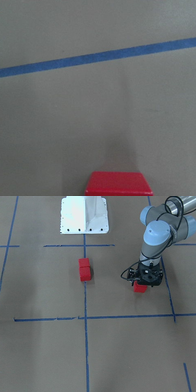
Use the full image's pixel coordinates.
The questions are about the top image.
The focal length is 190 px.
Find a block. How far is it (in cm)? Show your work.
Pixel: (118, 185)
Edges: (87, 183), (148, 183)
Size in the image = 148 - 87 = 61 px
Real size ~ 5.0 cm
Depth = focal length * real size / size in the image = 190 * 5.0 / 61 = 15.6 cm
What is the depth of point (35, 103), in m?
0.203
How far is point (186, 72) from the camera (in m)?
0.193
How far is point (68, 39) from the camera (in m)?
0.208
